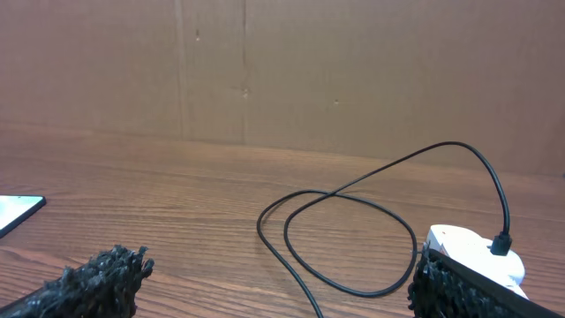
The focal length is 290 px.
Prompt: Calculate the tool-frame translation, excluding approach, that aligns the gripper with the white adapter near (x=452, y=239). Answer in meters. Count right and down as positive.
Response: 0.187, 0.139

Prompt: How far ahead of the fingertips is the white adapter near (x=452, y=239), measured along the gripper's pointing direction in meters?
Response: 0.175

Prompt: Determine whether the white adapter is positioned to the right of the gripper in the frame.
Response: Yes

